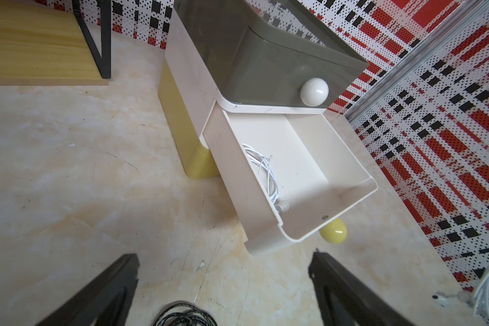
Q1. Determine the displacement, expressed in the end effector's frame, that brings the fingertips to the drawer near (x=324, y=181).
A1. It's 16.3 centimeters right, 8.3 centimeters down and 19.3 centimeters forward in the gripper's frame.

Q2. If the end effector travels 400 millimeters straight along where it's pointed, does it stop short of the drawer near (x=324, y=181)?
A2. No

